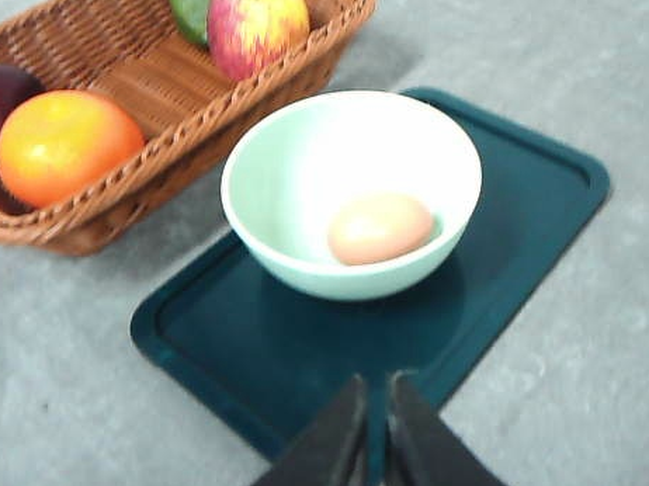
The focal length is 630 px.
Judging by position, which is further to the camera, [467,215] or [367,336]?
[367,336]

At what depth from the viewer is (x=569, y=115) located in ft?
1.416

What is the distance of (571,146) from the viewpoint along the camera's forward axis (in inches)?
16.24

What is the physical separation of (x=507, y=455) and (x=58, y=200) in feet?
0.869

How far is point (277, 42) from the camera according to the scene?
418 mm

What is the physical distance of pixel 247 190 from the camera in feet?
1.134

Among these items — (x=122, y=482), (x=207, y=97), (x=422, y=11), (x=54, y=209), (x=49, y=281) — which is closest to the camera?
(x=122, y=482)

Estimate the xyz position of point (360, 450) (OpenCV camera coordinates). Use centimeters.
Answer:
(0.6, 3.2, 9.8)

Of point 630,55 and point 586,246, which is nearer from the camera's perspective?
point 586,246

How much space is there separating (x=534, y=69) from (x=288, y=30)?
18.8 cm

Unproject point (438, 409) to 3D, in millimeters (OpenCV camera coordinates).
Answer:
(55, 81, 305)

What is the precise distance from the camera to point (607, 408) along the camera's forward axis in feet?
0.973

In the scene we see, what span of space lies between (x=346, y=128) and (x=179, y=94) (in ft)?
0.522

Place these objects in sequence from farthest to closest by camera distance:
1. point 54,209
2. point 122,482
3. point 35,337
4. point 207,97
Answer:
point 207,97 > point 35,337 > point 54,209 > point 122,482

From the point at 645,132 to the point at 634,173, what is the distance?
0.042 m

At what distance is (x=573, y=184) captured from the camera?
0.385 m

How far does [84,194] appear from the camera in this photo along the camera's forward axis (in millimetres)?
331

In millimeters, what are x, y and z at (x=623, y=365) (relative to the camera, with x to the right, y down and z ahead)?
(150, 62, 310)

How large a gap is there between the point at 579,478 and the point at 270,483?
0.239m

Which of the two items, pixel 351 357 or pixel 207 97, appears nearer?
pixel 351 357

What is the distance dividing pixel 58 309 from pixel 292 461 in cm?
31.2

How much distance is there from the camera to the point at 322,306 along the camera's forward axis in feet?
1.138

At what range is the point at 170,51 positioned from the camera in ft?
1.677
